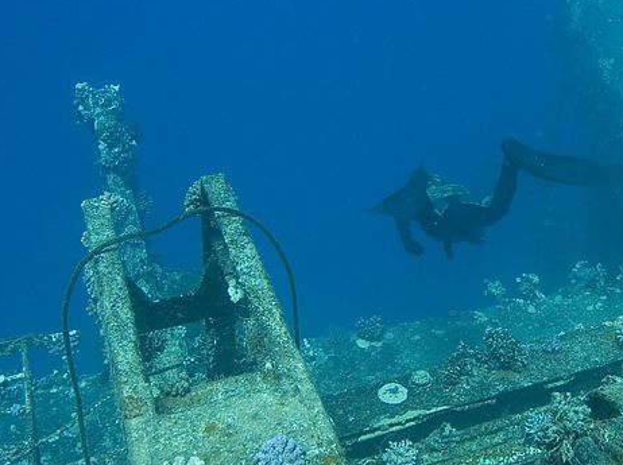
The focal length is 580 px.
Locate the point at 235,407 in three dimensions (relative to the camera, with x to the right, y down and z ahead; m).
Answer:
(-0.43, 1.05, 3.61)

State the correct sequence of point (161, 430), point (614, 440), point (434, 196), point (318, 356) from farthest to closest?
1. point (434, 196)
2. point (318, 356)
3. point (161, 430)
4. point (614, 440)

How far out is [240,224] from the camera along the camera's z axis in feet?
15.8

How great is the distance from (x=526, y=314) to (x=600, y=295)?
173 centimetres

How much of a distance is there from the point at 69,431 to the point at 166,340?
3.36 m

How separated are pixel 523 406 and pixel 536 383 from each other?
31cm

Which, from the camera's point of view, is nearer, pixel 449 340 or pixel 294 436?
pixel 294 436

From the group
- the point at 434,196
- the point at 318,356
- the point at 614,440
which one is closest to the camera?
the point at 614,440

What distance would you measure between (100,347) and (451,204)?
352 inches

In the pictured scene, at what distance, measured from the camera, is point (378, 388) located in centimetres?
611

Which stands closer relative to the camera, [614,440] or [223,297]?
[614,440]

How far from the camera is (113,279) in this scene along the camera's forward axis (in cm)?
473

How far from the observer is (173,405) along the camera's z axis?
3.83 m

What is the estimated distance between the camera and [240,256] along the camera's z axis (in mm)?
4540

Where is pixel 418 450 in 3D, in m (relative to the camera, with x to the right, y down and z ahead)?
(1.07, 2.15, 5.61)

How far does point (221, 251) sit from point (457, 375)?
9.28ft

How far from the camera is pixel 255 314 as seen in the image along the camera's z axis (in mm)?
4128

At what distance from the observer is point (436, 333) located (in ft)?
34.2

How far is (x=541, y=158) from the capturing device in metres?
9.74

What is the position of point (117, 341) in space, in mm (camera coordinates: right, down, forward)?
(-1238, 723, 4136)

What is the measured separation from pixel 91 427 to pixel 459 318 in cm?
633

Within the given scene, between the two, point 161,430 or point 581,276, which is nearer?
point 161,430

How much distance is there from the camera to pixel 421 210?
11.0 m
